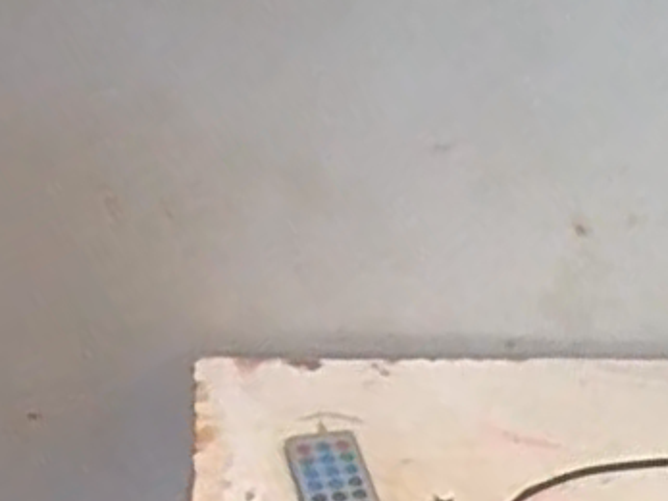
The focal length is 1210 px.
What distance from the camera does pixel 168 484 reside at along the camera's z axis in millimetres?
796

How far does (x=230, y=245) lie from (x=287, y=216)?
39mm

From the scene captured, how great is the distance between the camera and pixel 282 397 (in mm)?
689

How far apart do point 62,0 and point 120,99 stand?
0.070 meters

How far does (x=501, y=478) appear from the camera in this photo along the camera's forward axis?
0.643 metres

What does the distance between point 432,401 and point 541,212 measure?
0.130 metres

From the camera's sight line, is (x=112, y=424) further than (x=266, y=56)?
Yes

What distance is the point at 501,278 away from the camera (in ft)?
2.408

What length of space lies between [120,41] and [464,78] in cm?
18.3

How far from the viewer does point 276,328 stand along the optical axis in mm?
745

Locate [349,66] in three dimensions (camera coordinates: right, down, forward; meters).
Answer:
(0.009, -0.096, 0.641)

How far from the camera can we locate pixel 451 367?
0.735 meters

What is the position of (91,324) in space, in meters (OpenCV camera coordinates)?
(-0.144, 0.045, 0.742)

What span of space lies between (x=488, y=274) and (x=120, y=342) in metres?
0.227

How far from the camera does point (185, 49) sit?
2.047 feet

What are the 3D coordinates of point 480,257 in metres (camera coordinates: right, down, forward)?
(0.088, 0.004, 0.726)

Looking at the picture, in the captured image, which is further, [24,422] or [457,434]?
[24,422]

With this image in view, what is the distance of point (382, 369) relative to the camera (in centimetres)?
72.6

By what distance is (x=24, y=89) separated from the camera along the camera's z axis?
620 mm

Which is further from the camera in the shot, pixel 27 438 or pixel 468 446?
pixel 27 438

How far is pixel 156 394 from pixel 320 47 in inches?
10.32
